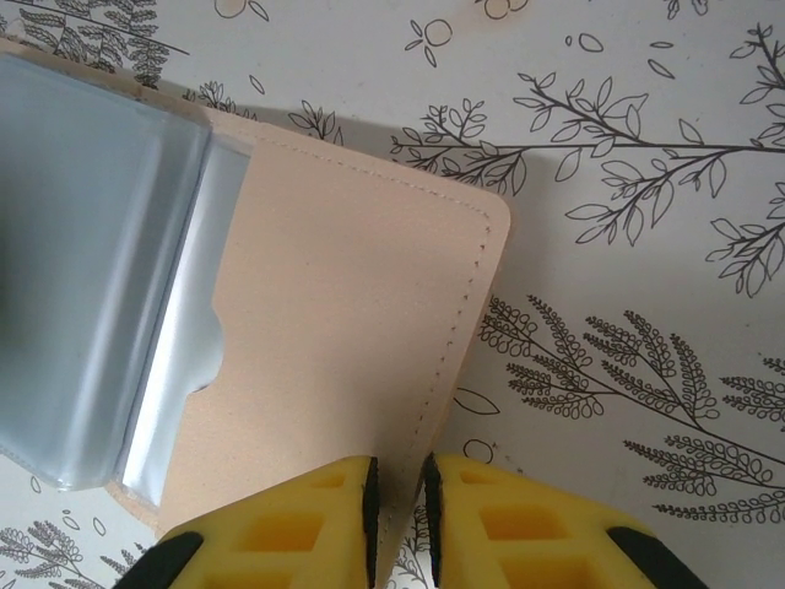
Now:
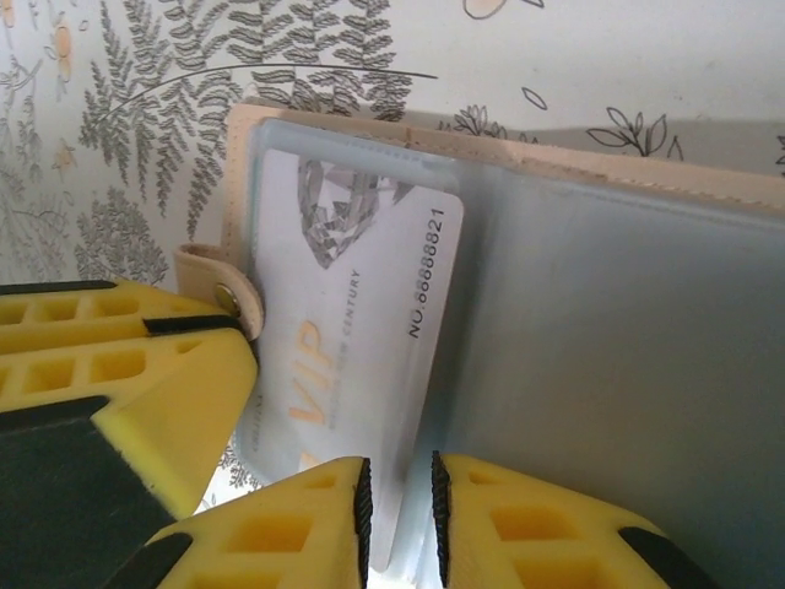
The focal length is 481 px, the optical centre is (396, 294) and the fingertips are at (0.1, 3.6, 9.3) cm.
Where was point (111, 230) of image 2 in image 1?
out of view
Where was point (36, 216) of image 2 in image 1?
out of view
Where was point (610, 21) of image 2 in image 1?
[308, 42]
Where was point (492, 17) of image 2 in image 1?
[233, 19]
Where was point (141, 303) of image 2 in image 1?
out of view
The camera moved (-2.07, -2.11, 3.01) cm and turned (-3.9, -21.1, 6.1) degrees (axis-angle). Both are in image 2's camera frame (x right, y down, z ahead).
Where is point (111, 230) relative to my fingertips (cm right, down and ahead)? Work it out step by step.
Match in image 1: out of view, so can't triangulate
Depth ≈ 18.6 cm
Right of the camera ≈ -11.2 cm
Down from the camera ≈ -2.5 cm
Offset = (right, down, depth) − fingertips = (-11.2, -2.5, 18.6) − (0.1, 3.6, 9.3) = (-11.3, -6.1, 9.3) cm
Between the fingers? no
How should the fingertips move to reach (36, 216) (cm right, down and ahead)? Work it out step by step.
Match in image 1: out of view, so can't triangulate
Depth ≈ 22.9 cm
Right of the camera ≈ -17.4 cm
Down from the camera ≈ -3.8 cm
Offset = (right, down, depth) − fingertips = (-17.4, -3.8, 22.9) − (0.1, 3.6, 9.3) = (-17.5, -7.4, 13.6) cm
Between the fingers? no
